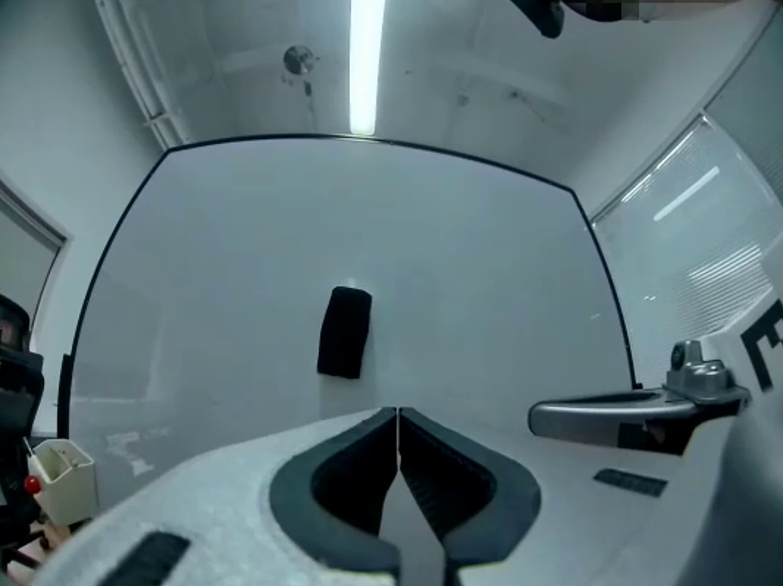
1. Quick check: width of the dark eraser?
My estimate is 61 millimeters.
2. What's the end-to-end length of the dark eraser?
111 millimeters end to end.
3. Which one is more in the foreground, the whiteboard or the dark eraser?
The dark eraser is nearer.
